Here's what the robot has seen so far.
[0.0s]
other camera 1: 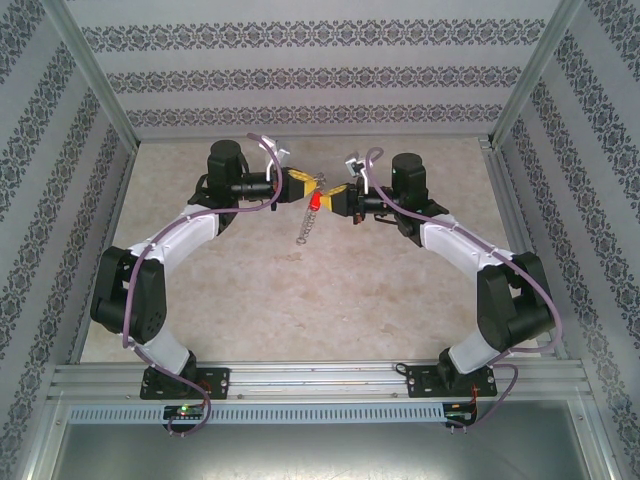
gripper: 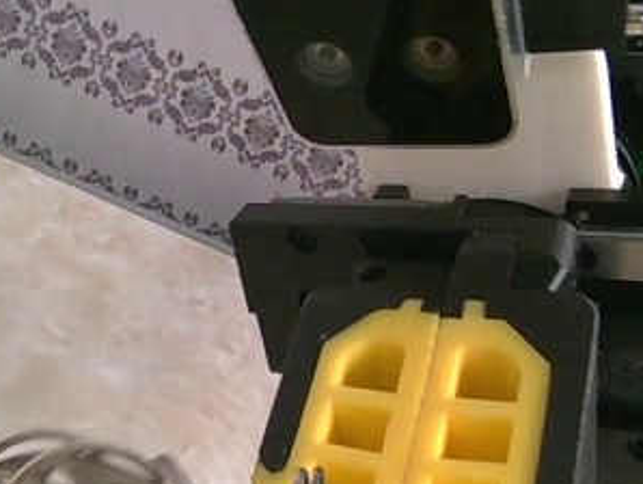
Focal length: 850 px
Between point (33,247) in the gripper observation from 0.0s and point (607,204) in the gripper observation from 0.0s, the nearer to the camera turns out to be point (607,204) in the gripper observation from 0.0s.
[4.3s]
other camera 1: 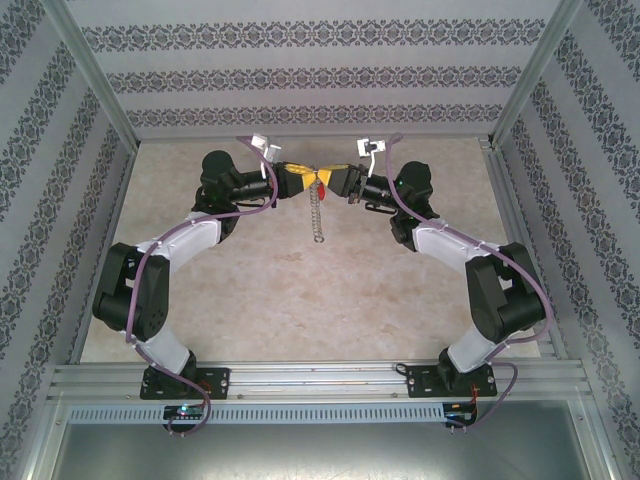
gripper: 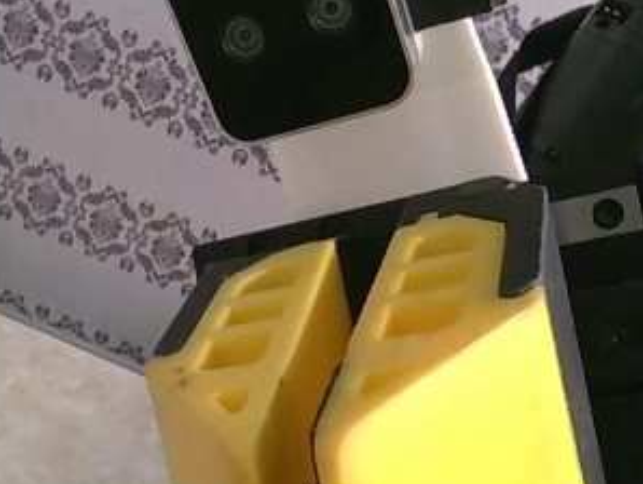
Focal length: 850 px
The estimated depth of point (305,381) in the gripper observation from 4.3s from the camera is 0.122 m.
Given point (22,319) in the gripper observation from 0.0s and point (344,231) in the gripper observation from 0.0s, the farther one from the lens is point (22,319) in the gripper observation from 0.0s.
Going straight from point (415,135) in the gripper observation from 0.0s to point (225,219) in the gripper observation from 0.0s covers 0.627 m.
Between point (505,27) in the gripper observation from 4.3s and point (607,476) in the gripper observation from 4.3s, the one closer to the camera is point (607,476) in the gripper observation from 4.3s.
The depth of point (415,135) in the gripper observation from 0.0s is 0.156 m.
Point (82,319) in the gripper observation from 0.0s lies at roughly 0.549 m from the camera.
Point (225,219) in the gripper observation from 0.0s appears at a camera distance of 0.774 m.
